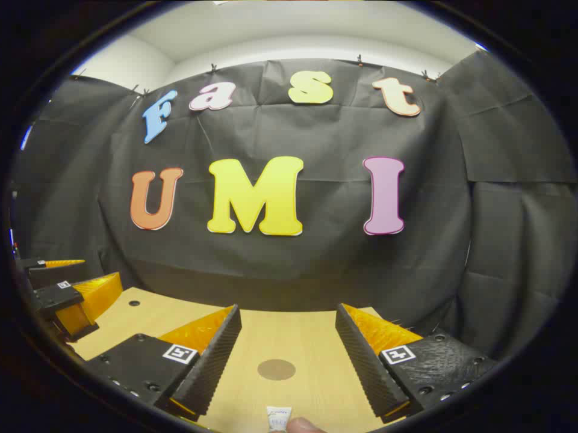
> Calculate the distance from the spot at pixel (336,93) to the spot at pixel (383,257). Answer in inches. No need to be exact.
32 in
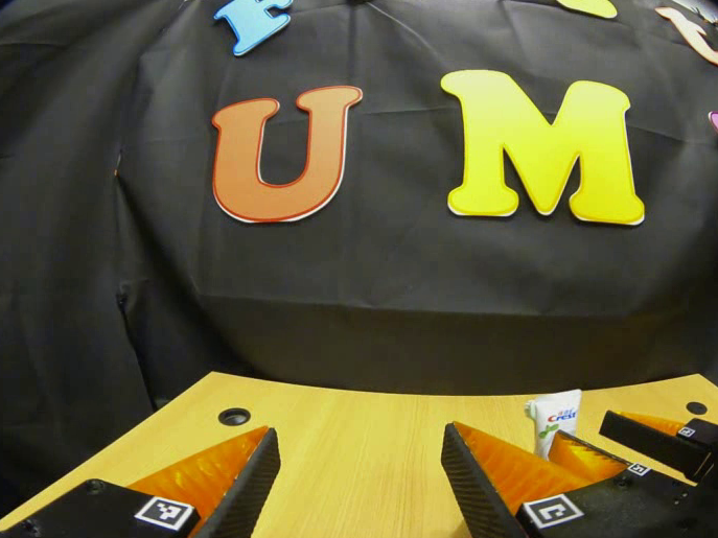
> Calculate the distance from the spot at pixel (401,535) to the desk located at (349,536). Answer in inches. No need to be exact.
2 in
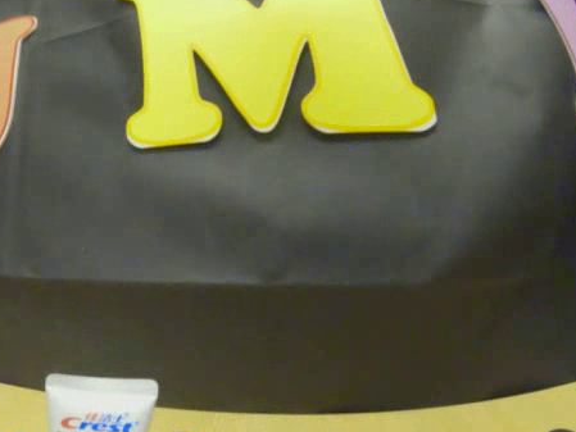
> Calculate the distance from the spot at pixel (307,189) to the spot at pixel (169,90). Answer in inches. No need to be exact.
8 in
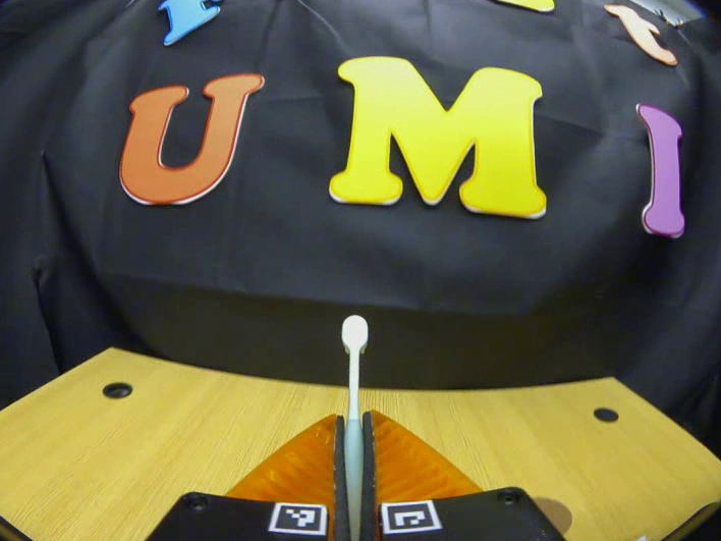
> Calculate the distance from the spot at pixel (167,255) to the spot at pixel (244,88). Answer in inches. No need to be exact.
14 in
